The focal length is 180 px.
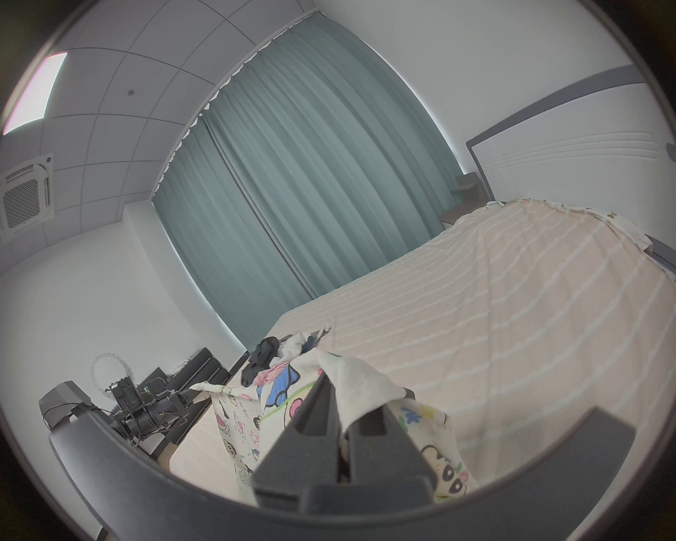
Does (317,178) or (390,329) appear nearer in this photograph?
(390,329)

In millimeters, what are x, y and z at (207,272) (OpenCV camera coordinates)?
(-1735, 17, 2104)

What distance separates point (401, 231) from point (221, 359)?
2.705 meters

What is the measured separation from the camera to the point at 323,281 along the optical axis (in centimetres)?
177.5

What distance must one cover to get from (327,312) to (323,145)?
1.309 m

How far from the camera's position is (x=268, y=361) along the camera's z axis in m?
0.679

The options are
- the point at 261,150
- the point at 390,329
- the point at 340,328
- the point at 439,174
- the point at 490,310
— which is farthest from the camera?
the point at 261,150

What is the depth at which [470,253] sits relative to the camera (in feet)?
2.073

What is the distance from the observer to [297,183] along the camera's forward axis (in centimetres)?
148.3

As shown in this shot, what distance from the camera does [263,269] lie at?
1.873m

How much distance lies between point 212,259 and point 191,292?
26.74 inches

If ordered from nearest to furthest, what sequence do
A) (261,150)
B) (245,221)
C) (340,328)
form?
(340,328) → (261,150) → (245,221)

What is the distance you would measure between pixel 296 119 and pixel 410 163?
1041 millimetres

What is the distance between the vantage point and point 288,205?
1572 millimetres

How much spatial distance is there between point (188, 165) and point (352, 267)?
7.522ft

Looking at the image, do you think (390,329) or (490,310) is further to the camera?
(390,329)

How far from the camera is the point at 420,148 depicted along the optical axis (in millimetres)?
1212

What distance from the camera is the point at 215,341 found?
2.139m

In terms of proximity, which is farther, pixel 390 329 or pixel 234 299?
pixel 234 299

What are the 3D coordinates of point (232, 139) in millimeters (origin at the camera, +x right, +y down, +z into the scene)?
(-1061, -1316, 1424)

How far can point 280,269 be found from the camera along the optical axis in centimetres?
182.1

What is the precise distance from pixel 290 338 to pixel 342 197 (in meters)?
1.163

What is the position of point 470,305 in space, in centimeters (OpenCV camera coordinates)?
(39.7, 10.5, 46.5)
